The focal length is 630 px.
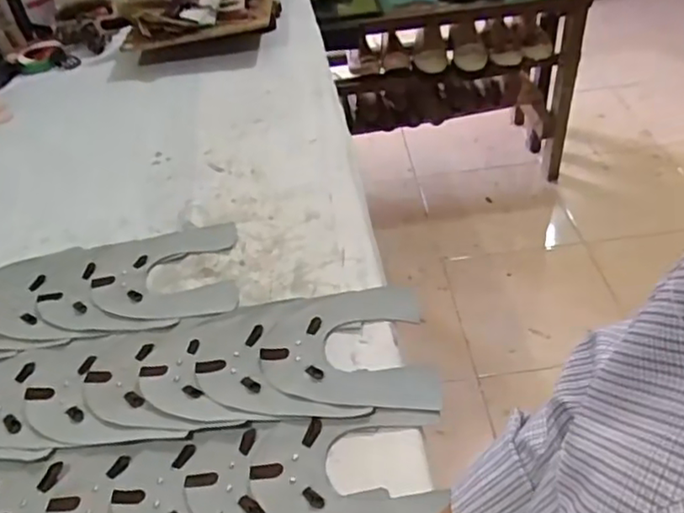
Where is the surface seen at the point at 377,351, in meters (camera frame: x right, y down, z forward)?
(0.034, 0.091, 0.597)

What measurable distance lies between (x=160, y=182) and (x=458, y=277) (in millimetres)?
1033

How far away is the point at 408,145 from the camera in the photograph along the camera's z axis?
197.0 cm

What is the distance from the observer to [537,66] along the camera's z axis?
1.772 metres

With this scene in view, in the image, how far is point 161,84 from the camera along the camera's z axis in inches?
40.83

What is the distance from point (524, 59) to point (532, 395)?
92.6cm

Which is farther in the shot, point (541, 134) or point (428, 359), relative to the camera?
point (541, 134)

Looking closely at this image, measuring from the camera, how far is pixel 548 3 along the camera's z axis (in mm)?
1567

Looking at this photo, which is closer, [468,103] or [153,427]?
[153,427]

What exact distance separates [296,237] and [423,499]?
35.2cm

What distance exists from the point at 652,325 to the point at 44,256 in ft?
2.309

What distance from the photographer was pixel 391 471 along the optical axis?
1.672ft

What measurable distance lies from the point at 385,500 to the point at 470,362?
104.9 centimetres

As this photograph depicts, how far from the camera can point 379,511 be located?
48.4 cm

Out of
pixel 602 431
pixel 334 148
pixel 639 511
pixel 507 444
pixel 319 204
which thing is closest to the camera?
pixel 639 511

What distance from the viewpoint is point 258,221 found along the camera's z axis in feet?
2.532

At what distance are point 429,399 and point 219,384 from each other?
19.6 cm

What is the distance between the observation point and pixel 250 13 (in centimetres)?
112.5

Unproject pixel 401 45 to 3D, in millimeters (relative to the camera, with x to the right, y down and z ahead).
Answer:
(184, -650, 1931)

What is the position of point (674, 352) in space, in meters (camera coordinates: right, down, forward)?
(0.114, 0.033, 0.215)

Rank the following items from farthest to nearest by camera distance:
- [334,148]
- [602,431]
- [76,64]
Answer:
[76,64] > [334,148] > [602,431]

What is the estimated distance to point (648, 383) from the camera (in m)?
0.226
